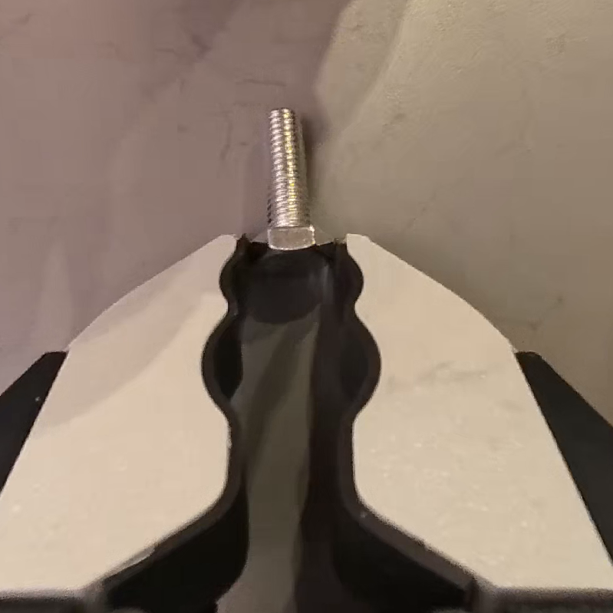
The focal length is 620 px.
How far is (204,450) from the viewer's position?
0.078 meters

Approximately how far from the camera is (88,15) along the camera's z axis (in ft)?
0.503

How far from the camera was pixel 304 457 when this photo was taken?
0.459ft

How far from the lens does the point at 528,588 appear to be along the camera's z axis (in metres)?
0.063

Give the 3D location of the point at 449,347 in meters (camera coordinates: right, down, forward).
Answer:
(0.022, 0.006, 0.095)

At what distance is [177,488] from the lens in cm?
7.3

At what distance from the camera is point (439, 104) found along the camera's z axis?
154 millimetres

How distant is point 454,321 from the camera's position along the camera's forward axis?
0.100m

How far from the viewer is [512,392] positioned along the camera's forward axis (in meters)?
0.087

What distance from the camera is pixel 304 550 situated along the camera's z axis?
137 mm
